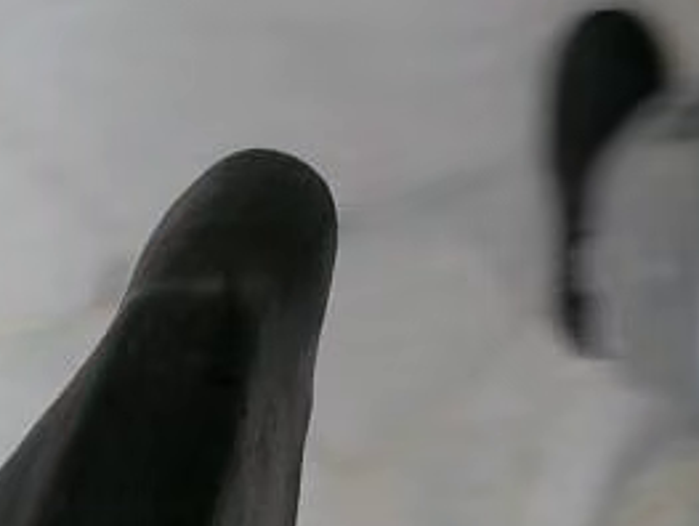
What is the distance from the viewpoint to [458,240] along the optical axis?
2.051ft

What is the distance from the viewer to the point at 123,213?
64.9 cm

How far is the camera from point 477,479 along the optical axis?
65.6cm

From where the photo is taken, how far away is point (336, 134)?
622 mm

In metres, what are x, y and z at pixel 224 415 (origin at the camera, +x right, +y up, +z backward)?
(-0.007, -0.009, -0.066)

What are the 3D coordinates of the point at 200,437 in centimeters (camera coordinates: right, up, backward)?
(-0.9, -1.0, -6.5)

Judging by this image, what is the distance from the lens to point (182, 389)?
68 mm

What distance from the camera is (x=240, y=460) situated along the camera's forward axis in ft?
0.215

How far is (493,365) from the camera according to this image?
63.9 centimetres

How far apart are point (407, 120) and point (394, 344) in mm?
132

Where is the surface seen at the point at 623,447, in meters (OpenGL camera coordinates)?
(0.163, -0.110, -0.640)

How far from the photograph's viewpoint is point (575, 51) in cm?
59.4

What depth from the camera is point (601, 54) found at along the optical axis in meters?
0.590
